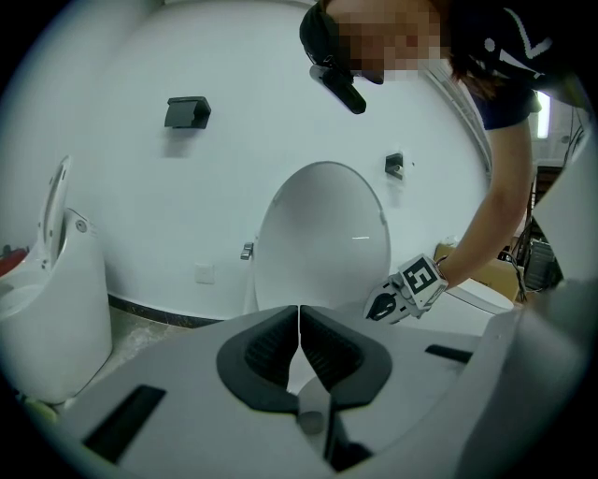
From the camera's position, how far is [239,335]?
0.207ft

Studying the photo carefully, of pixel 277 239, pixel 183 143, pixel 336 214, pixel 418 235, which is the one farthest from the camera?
pixel 418 235

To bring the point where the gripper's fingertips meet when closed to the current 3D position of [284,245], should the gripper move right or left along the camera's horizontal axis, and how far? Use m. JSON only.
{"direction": "left", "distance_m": 0.043}

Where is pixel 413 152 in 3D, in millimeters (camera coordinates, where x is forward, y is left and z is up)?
(818, -876, 656)

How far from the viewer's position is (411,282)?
22.1 cm

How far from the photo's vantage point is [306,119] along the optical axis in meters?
0.596

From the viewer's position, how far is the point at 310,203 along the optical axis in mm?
340

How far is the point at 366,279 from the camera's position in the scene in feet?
1.215

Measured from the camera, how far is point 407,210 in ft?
2.885

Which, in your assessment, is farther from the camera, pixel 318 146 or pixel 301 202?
pixel 318 146

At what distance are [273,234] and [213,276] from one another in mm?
504

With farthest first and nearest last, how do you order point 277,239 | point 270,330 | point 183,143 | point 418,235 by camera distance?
point 418,235 → point 183,143 → point 277,239 → point 270,330

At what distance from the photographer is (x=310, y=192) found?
340 millimetres

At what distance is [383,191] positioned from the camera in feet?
2.583

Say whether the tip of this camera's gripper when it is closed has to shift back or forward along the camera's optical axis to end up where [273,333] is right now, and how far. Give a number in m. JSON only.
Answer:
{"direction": "back", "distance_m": 0.034}

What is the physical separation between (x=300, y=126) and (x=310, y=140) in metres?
0.089

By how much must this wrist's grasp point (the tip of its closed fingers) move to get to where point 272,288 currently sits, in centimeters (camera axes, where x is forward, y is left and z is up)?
(19.4, 7.0, -6.1)

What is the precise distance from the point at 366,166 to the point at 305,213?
64.7 centimetres

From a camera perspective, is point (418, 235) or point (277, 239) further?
point (418, 235)

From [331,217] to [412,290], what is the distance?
0.796ft

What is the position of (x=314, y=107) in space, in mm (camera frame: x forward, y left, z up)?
(590, -77, 695)

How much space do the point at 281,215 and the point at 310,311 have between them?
0.832 ft

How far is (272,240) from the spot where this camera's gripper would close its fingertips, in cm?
21.8

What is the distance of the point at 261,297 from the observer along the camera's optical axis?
0.291 metres

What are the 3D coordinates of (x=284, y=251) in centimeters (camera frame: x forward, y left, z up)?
(31.9, 3.5, -3.1)

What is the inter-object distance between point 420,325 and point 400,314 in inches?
34.39

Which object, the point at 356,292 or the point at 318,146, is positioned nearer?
the point at 356,292
